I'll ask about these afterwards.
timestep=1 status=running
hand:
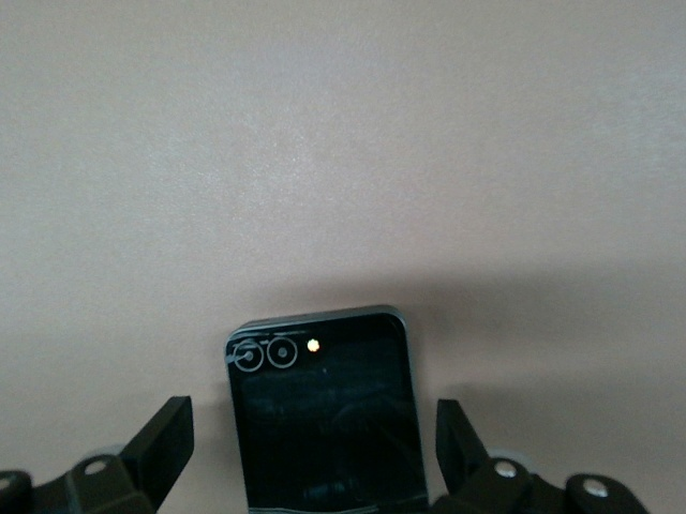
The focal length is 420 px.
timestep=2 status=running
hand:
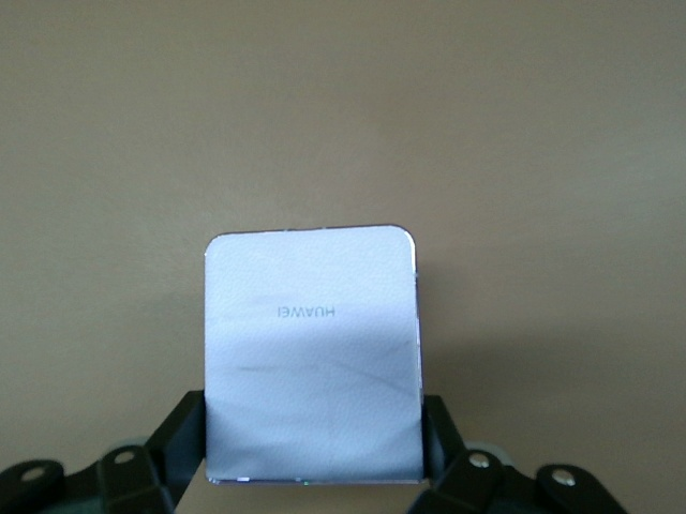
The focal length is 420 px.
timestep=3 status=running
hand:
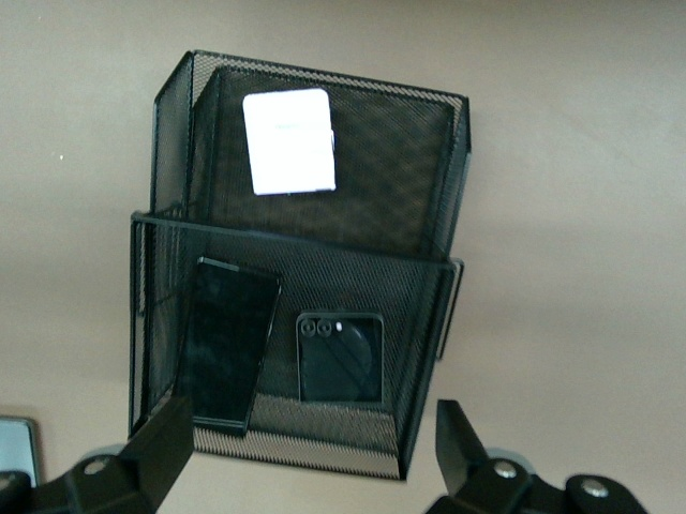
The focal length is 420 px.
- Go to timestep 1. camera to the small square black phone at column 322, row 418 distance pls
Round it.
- 6 inches.
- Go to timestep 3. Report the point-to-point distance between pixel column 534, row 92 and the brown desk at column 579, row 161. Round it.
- Roughly 3 inches.
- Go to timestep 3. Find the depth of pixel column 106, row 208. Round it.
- Approximately 18 inches.
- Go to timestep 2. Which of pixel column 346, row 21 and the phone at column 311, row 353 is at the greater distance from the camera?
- It would be pixel column 346, row 21.
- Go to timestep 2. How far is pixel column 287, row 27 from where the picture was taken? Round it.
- Roughly 10 inches from the viewpoint.
